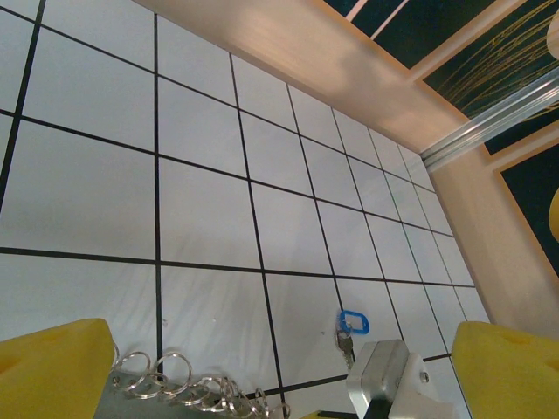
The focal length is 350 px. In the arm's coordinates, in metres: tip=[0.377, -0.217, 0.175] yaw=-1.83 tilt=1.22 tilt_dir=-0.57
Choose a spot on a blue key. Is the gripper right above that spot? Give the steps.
Blue key: pixel (352, 324)
Where the gripper would land: (95, 405)
Error right in the image ≈ 0.230 m
Error up in the image ≈ 0.096 m
Image right, in the arm's axes = (cos(yaw), sin(yaw)) = (cos(-1.83), sin(-1.83)) = (-0.256, -0.967)
Image up, in the arm's axes = (-sin(yaw), cos(yaw)) = (0.967, -0.256)
Move = error right × image right + error up × image up = 0.230 × (-0.256, -0.967) + 0.096 × (0.967, -0.256) = (0.034, -0.247) m
Target = tip + move = (0.377, -0.217) + (0.034, -0.247) = (0.411, -0.464) m
Length of the move = √(0.034² + (-0.247)²) = 0.249 m
Lined up (within 0.02 m)? 0.249 ≥ 0.02, so no
